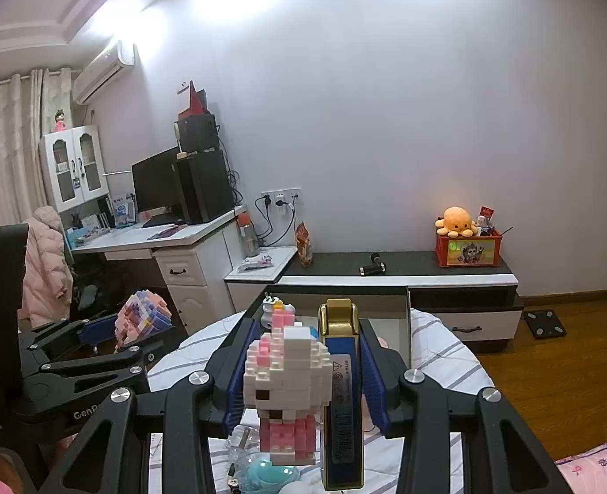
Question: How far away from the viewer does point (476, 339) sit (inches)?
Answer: Its depth is about 42.6 inches.

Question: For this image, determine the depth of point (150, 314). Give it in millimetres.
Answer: It's roughly 167 millimetres from the lens.

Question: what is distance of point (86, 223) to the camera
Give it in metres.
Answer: The depth is 1.859 metres.

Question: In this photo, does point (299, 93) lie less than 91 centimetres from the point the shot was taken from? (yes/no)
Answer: no

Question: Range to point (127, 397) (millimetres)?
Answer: Approximately 59 millimetres.

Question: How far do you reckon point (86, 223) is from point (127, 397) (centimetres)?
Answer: About 262.1 centimetres apart.

